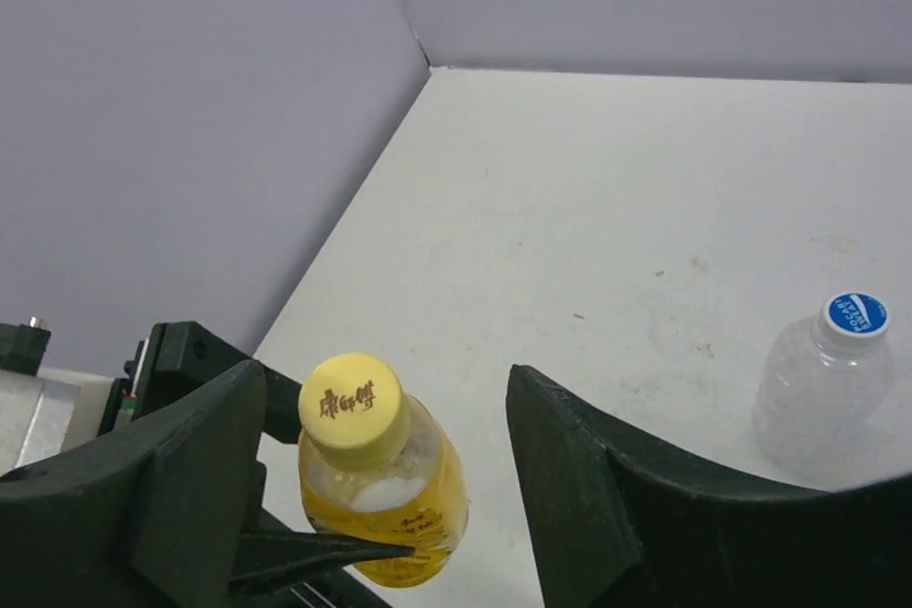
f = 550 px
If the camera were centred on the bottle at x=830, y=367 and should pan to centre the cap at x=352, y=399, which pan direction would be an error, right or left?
right
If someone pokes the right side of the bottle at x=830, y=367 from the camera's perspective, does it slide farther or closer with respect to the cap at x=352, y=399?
closer
